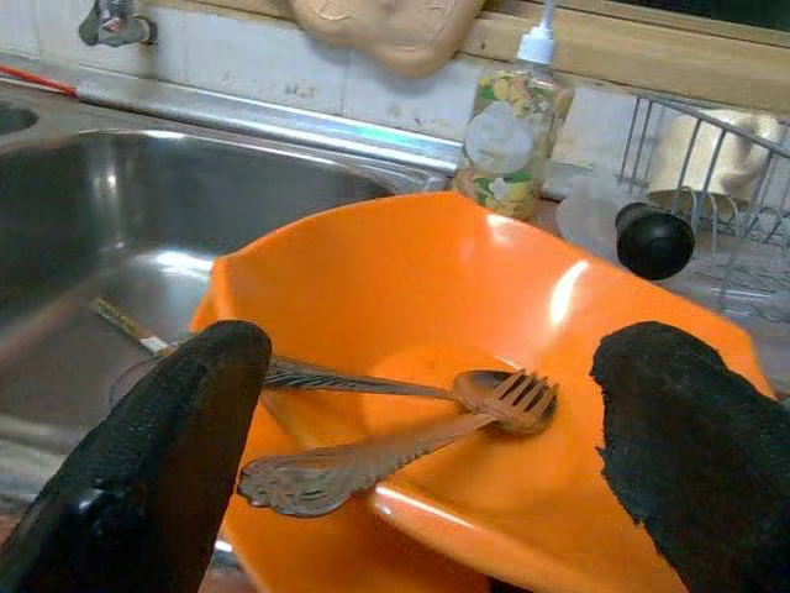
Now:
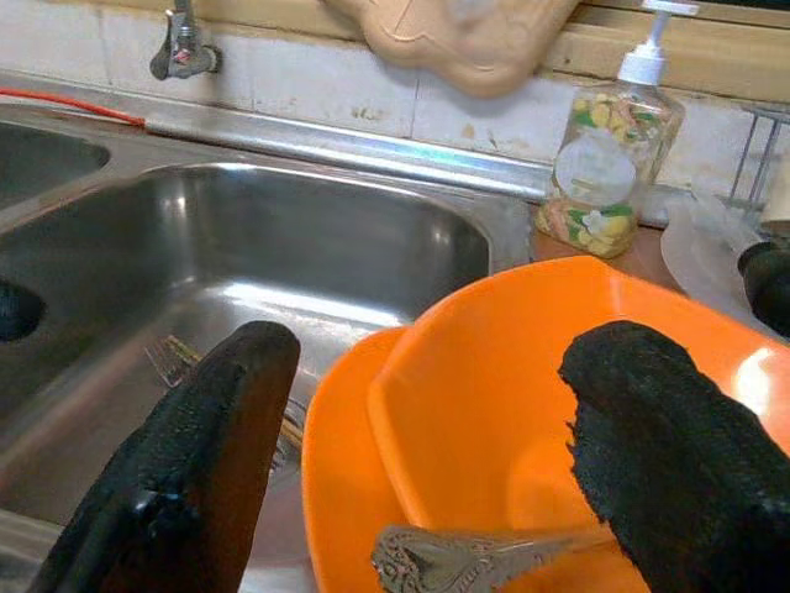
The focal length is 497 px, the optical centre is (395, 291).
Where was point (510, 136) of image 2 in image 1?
[433, 116]
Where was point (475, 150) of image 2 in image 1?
[401, 127]
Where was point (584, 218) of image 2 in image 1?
[490, 185]
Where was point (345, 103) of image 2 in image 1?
[278, 79]
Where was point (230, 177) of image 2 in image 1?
[159, 144]
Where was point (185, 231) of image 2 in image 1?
[113, 196]
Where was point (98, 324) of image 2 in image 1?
[20, 282]
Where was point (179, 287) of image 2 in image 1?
[107, 252]
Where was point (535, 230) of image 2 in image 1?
hidden
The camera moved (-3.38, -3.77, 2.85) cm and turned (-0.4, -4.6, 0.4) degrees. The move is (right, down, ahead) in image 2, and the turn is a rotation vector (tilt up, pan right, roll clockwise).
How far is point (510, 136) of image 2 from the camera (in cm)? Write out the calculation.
Match in image 1: (433, 116)
Lens distortion: small
Without the rotation = (433, 116) rotated by (0.4, 4.6, -0.4) degrees = (472, 110)
Parallax in x = 472 - 510 = -38 px
Pixels from centre = 472 - 395 = 77 px
Depth = (focal length · move right - pixels from centre · move ahead) / parallax = (497 · (-3.38) - 77 · 2.85) / (-38) = (-1679.86 - 219.45) / (-38) = -1899.31 / (-38) = 50.0 cm
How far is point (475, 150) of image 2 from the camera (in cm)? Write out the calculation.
Match in image 1: (401, 127)
Lens distortion: small
Without the rotation = (401, 127) rotated by (0.4, 4.6, -0.4) degrees = (440, 122)
Parallax in x = 440 - 475 = -35 px
Pixels from centre = 440 - 395 = 45 px
Depth = (focal length · move right - pixels from centre · move ahead) / parallax = (497 · (-3.38) - 45 · 2.85) / (-35) = (-1679.86 - 128.25) / (-35) = -1808.11 / (-35) = 51.7 cm
